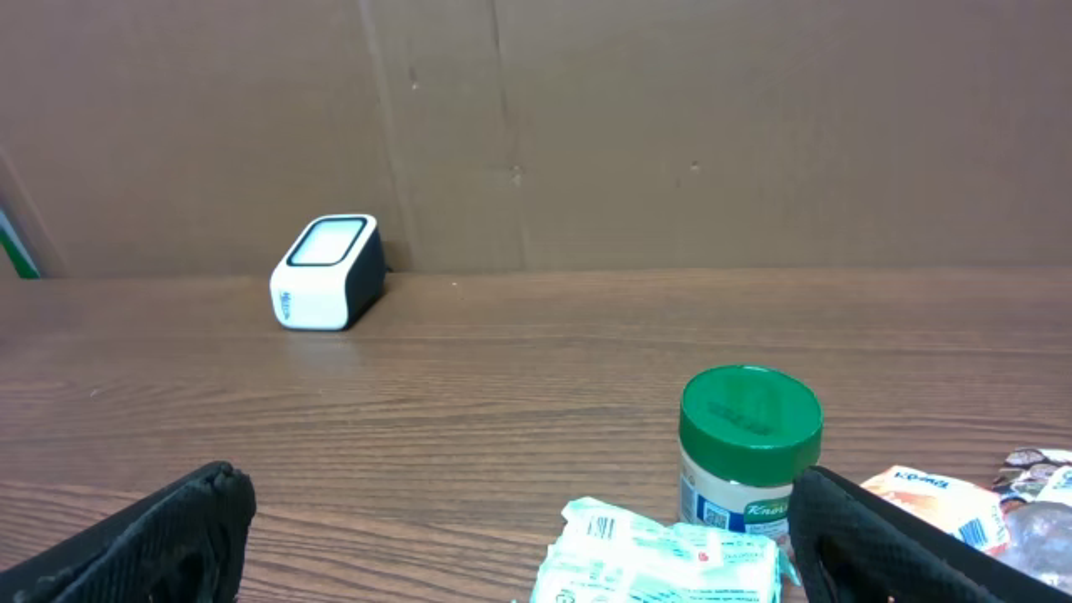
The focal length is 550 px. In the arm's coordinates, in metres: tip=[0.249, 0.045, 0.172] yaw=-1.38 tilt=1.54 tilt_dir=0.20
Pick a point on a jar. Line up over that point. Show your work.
Jar: at (749, 449)
Going straight down, the gripper lands: below the image
Error right in the image ≈ 0.085 m
Error up in the image ≈ 0.116 m
Image right, in the arm's axes = (cos(yaw), sin(yaw)) = (cos(-1.38), sin(-1.38)) = (0.190, -0.982)
Image up, in the arm's axes = (-sin(yaw), cos(yaw)) = (0.982, 0.190)
Move = error right * image right + error up * image up = 0.085 * (0.190, -0.982) + 0.116 * (0.982, 0.190) = (0.130, -0.061) m
Target = tip + move = (0.249, 0.045) + (0.130, -0.061) = (0.379, -0.016) m
Distance to move = sqrt(0.130^2 + (-0.061)^2) = 0.144 m
Lined up before moving (within 0.02 m)? 0.144 >= 0.02, so no
